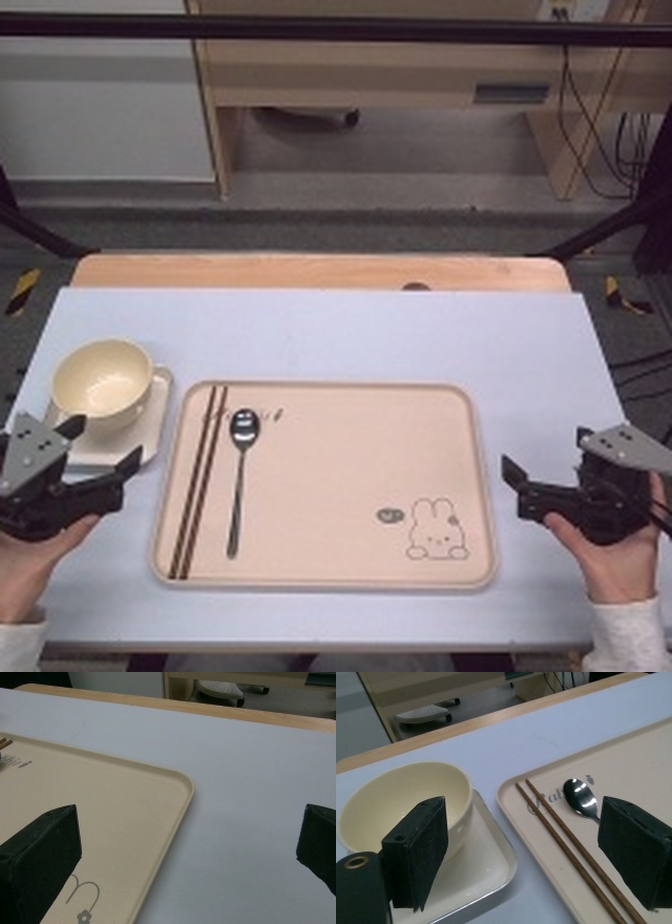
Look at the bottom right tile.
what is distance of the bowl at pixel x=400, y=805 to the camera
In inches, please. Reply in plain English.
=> About 9.9 inches from the camera.
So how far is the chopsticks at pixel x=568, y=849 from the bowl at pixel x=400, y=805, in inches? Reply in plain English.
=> Somewhere around 7.3 inches.
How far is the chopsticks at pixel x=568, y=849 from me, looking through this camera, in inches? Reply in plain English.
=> Its depth is about 8.7 inches.
